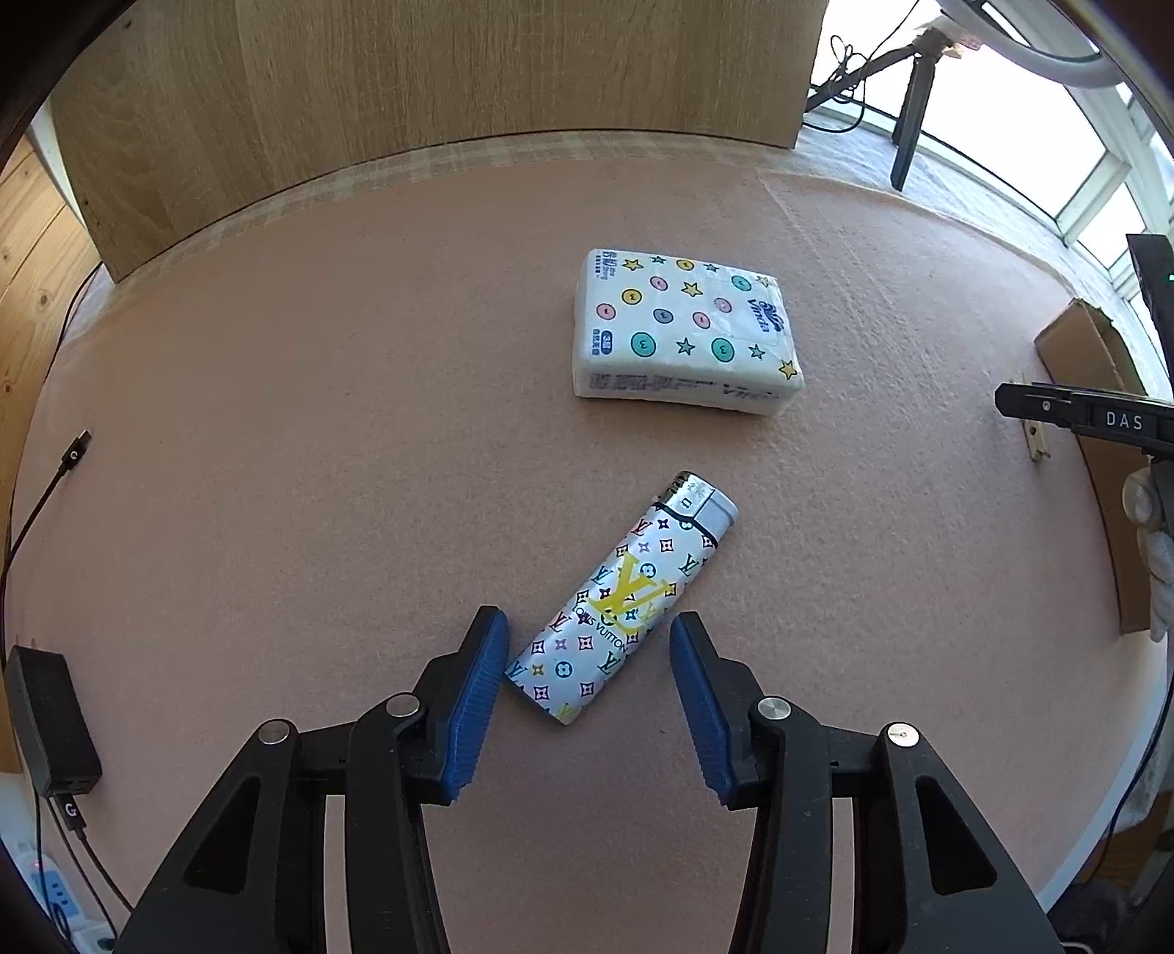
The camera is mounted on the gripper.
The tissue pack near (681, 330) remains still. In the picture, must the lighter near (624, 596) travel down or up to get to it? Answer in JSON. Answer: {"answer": "up"}
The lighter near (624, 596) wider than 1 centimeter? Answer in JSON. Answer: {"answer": true}
